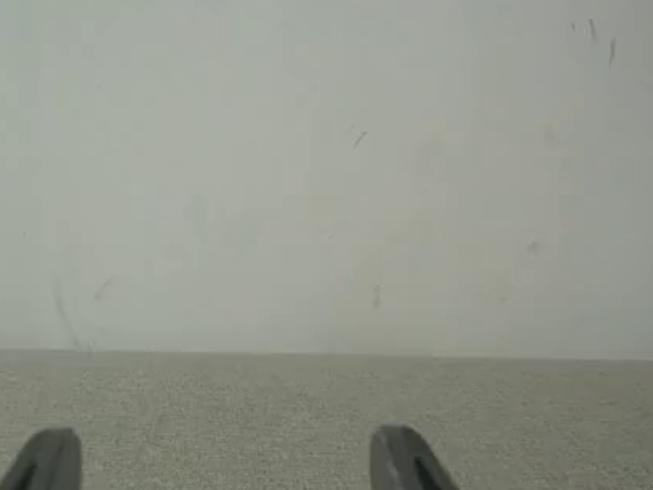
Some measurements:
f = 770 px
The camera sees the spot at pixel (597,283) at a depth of 67.8cm.
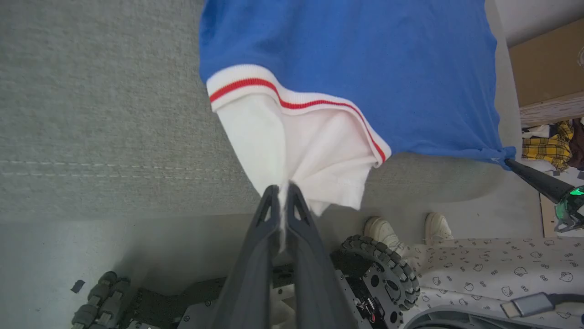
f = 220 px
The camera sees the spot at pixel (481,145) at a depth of 29.7cm.
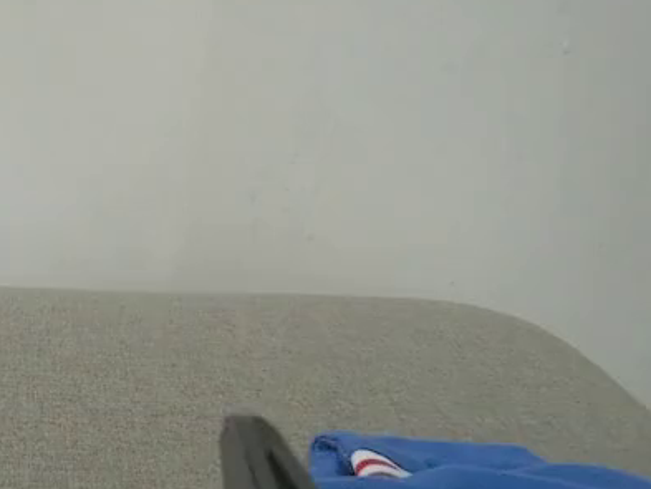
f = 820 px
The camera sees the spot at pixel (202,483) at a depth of 30.7cm.
